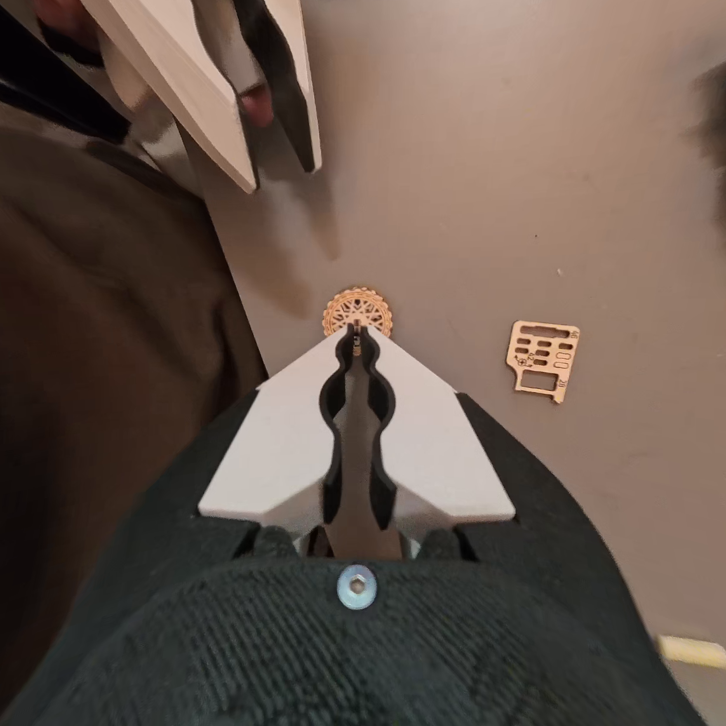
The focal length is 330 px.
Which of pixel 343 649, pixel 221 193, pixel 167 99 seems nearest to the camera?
pixel 343 649

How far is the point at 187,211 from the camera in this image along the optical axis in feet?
0.76

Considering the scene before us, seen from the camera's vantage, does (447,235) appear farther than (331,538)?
No

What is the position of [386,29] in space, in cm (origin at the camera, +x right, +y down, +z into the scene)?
(1.1, -15.1, 14.8)

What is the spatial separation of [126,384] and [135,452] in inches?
1.53

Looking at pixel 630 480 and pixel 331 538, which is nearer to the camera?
pixel 630 480

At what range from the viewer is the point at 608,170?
0.460 feet

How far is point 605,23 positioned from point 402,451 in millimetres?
184

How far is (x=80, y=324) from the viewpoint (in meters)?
0.18

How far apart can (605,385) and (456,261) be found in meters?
0.09

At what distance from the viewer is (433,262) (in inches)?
6.54

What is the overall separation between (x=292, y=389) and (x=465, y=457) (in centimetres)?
5.0

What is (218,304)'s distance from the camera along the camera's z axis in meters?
0.21

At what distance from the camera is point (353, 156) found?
0.16 m

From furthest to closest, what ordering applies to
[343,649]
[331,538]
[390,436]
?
[331,538]
[390,436]
[343,649]

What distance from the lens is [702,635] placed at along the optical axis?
0.565 ft

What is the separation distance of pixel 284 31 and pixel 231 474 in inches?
5.79

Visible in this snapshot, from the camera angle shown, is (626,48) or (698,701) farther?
(698,701)

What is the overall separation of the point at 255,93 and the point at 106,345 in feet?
0.50

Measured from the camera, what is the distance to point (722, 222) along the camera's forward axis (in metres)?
0.14

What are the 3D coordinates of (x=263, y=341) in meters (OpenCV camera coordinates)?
(-0.060, -0.013, 0.199)

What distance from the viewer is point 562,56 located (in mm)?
135

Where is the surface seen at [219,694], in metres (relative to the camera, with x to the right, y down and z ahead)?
(-0.017, 0.040, 0.041)
